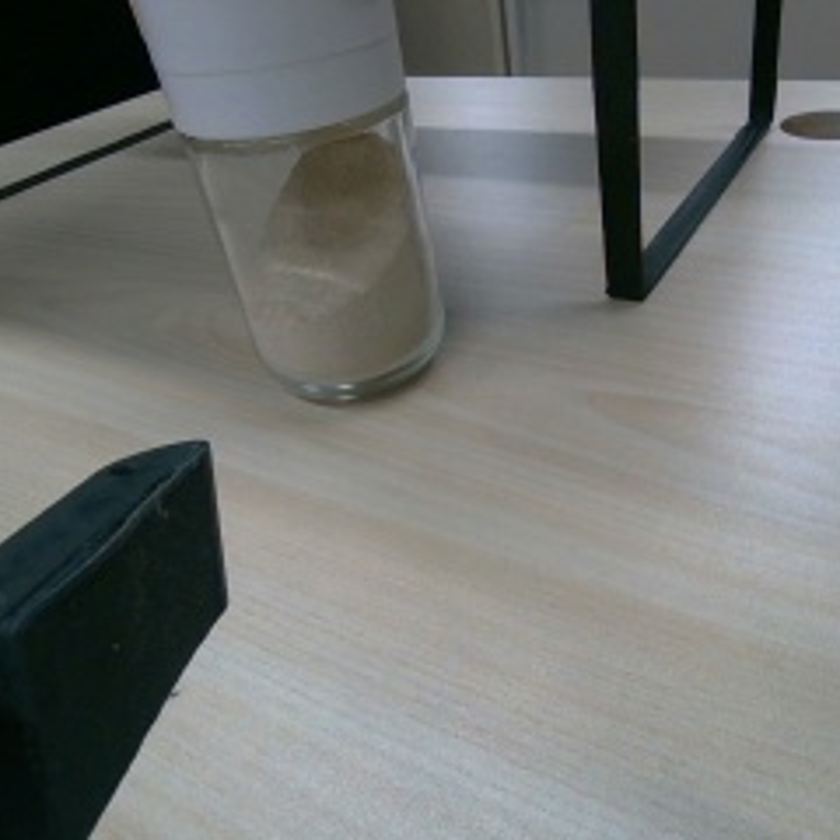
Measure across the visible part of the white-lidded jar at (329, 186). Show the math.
Actual size ≈ 6.9 cm
Edge pixels: (212, 205), (416, 173)
Size in the image = √((416 − 212)² + (205 − 173)²) = 206 px
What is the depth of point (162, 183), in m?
0.536
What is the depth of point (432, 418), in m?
0.276
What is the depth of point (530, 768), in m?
0.167
